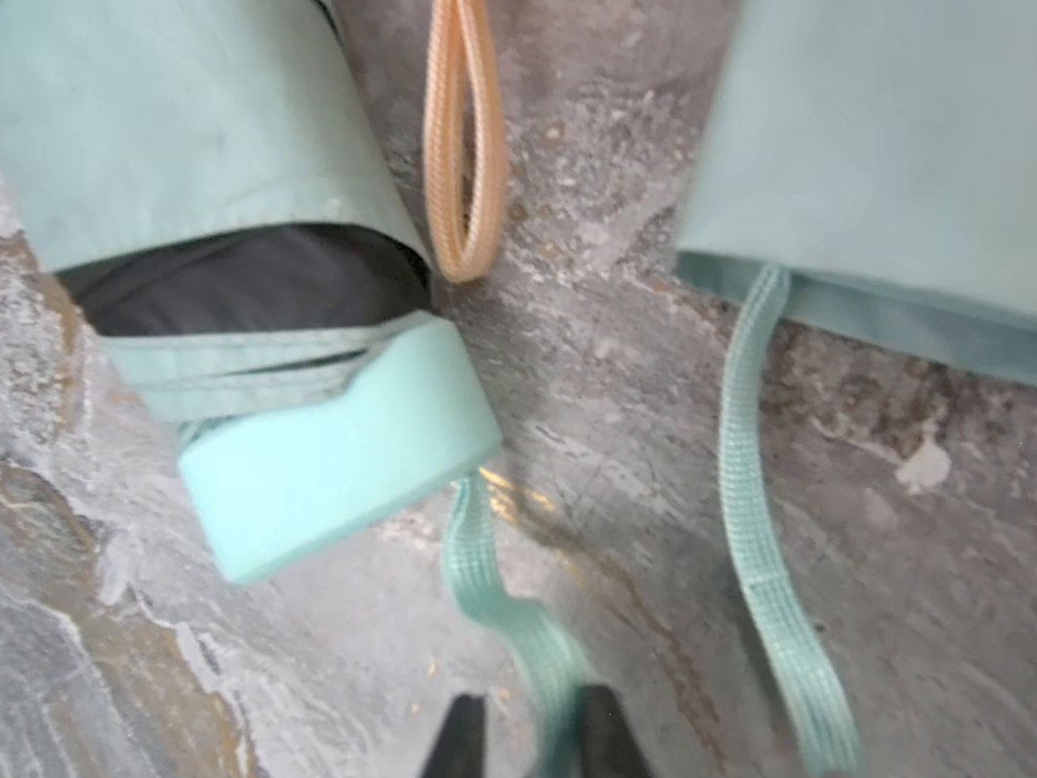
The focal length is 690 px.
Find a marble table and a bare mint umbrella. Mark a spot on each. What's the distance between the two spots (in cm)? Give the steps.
Marble table: at (979, 585), depth ~ 10.9 cm
Bare mint umbrella: at (168, 85), depth ~ 10.2 cm
Gap across the image ~ 14.4 cm
Depth gap = 10.9 - 10.2 = 0.7 cm
Total distance = sqrt(gap across the image**2 + depth gap**2) = sqrt(14.4**2 + 0.7**2) = 14.4 cm
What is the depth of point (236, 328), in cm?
10.5
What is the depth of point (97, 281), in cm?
11.0
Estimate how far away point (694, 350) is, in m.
0.120
